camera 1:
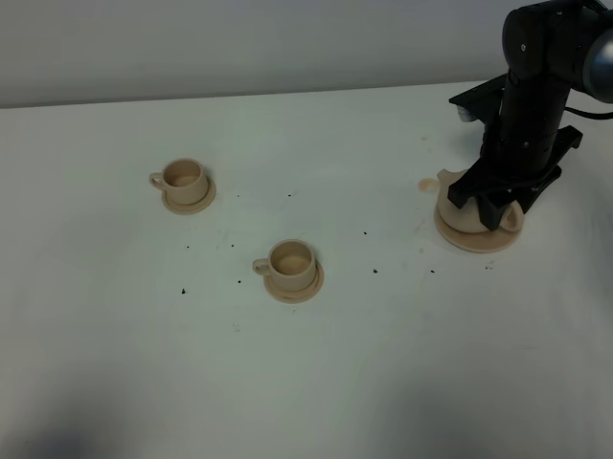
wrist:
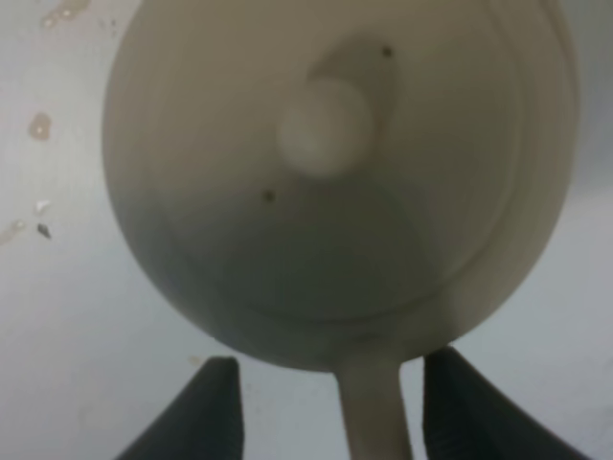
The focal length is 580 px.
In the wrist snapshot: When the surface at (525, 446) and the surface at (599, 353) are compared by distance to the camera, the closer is the surface at (525, 446).
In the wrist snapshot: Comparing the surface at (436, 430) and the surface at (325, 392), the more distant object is the surface at (325, 392).
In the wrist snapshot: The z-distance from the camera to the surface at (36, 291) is 18.5 centimeters.
